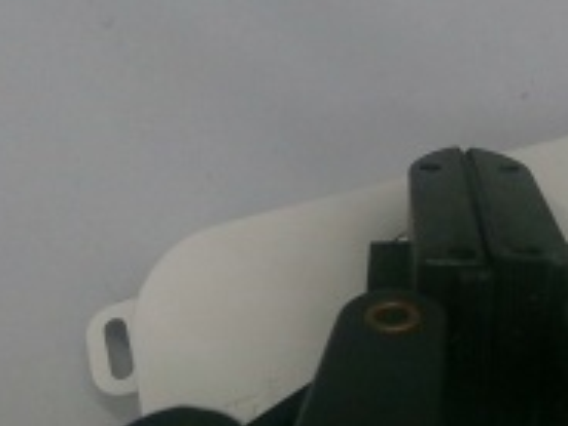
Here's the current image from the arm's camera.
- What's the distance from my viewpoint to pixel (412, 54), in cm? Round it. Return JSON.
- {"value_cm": 16}
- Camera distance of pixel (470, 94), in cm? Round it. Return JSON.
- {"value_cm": 15}
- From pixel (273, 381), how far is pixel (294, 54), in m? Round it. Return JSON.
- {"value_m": 0.08}
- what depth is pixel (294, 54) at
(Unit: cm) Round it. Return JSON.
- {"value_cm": 16}
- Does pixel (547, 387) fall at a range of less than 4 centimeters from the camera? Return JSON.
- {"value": false}
